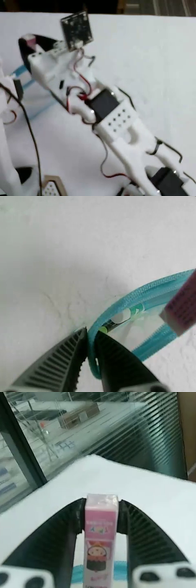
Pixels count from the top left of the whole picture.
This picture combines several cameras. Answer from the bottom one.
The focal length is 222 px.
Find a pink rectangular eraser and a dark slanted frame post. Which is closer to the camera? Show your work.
Pink rectangular eraser: pixel (99, 541), depth ≈ 12.9 cm
Dark slanted frame post: pixel (1, 419), depth ≈ 60.4 cm
Comparison: 12.9 < 60.4
Closer to the camera: pink rectangular eraser
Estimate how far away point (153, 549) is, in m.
0.091
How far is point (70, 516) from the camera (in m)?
0.116
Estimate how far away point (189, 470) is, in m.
1.423
